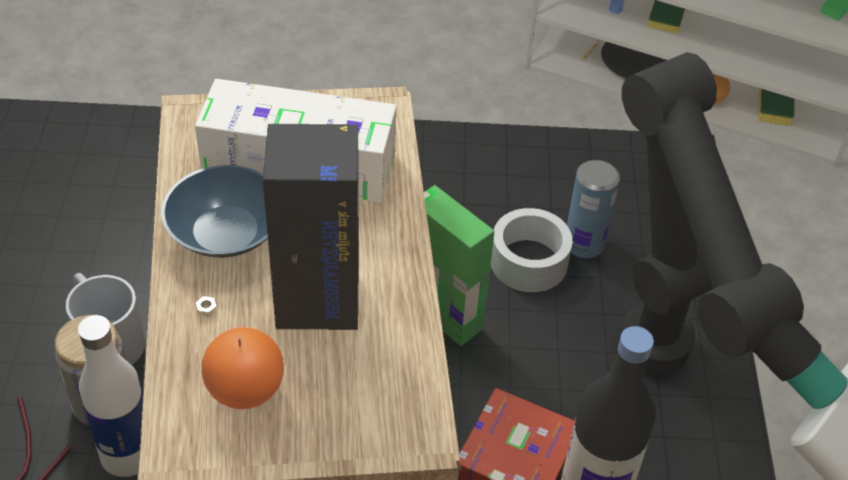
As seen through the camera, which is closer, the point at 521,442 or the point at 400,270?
the point at 400,270

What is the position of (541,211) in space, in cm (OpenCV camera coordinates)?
(15.1, -3.7, 158.4)

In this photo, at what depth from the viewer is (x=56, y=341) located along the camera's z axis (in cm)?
132.4

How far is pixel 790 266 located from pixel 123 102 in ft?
4.79

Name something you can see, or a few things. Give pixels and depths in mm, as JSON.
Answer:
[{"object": "box", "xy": [515, 442], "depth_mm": 1372}]

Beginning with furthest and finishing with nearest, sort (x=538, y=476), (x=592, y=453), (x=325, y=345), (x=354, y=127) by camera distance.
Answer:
(x=538, y=476), (x=592, y=453), (x=325, y=345), (x=354, y=127)

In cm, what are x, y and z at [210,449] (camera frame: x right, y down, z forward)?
(-18.0, 17.6, 103.6)

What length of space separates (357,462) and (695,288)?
0.52m

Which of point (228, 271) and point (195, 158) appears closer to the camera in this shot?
point (228, 271)

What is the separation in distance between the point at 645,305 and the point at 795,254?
115.0 cm

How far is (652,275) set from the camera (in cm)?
137.9

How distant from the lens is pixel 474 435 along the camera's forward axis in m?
1.38

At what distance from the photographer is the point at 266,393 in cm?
103.5

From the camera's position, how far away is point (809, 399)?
3.825 ft

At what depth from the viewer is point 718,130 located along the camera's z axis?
8.919 feet

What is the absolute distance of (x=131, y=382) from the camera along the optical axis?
126.6 centimetres

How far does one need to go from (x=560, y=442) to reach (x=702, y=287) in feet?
0.78

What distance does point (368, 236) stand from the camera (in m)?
1.20
